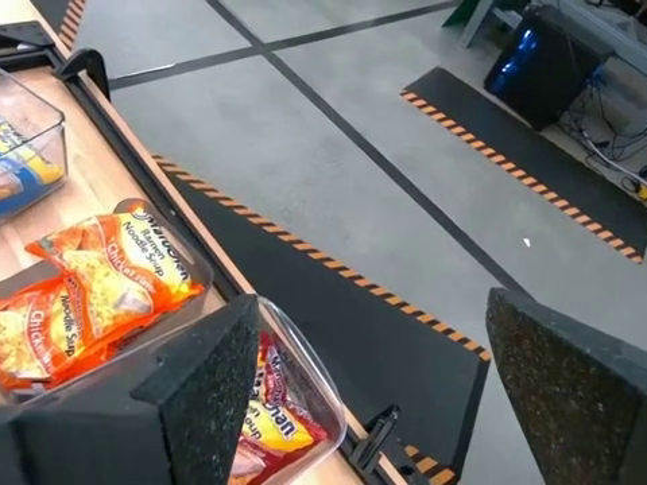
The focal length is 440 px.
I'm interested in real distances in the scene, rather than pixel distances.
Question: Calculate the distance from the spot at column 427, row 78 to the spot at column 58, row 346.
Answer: 250 cm.

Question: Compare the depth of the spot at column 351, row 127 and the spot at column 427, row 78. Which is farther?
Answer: The spot at column 427, row 78.

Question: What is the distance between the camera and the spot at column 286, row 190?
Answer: 175 cm.

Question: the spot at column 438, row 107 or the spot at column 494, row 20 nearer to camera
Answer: The spot at column 438, row 107.

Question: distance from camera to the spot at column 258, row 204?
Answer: 167 cm.

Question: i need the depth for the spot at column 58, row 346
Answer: 38 cm.

